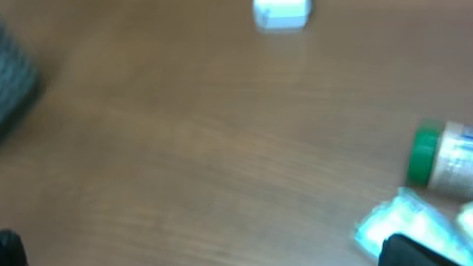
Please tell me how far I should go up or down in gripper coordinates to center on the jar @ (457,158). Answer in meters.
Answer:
0.129 meters down
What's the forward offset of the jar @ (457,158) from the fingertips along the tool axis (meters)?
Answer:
0.260 meters
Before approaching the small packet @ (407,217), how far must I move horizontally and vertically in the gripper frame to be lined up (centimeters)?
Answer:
21.6 centimeters right, 19.4 centimeters down
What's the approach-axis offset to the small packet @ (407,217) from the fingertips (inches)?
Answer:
9.6 inches
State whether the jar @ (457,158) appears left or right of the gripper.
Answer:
right
